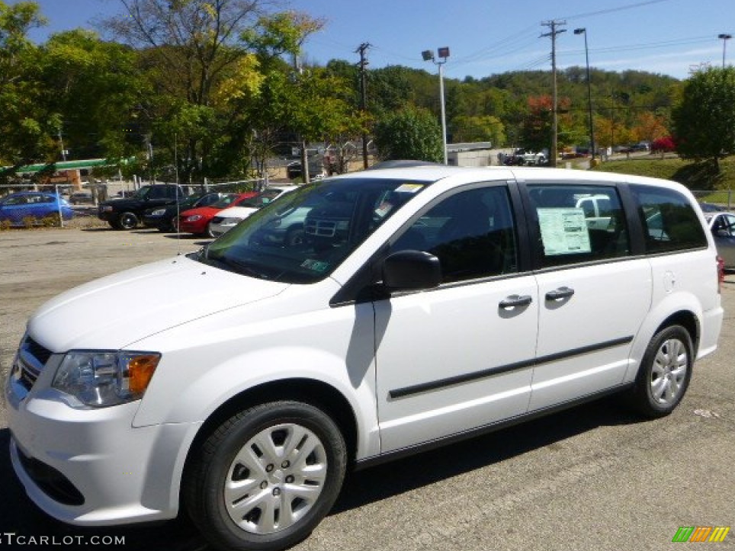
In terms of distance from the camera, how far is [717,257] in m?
5.07

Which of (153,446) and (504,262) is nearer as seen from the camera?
(153,446)

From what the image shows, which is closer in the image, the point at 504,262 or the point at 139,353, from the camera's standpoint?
the point at 139,353

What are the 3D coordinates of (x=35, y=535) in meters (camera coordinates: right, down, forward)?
(-1.59, 1.25, 3.18)

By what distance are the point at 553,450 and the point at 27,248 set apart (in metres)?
16.3

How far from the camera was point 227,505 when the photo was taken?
2.85 m

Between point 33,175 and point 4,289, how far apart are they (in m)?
21.4

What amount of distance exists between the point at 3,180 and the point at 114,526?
29.2 meters

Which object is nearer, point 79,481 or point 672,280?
point 79,481

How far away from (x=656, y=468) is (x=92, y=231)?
21945mm

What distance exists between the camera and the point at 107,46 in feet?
93.5

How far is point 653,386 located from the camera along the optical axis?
4610 mm

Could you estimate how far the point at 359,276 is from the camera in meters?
3.19

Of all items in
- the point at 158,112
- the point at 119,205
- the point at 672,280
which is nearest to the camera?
the point at 672,280

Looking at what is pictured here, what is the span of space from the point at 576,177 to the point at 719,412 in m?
2.17

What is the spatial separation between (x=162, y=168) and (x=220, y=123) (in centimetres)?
354

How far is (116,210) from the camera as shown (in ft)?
75.8

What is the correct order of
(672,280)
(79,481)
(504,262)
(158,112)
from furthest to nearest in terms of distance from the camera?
(158,112) → (672,280) → (504,262) → (79,481)

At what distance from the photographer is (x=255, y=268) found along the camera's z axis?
3422mm

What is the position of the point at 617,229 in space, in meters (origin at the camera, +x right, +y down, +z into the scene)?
(1.62, -0.30, 4.31)

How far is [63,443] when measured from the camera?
2.62 metres

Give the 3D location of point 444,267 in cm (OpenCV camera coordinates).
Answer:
(40, -4, 349)

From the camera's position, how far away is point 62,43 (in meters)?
27.7
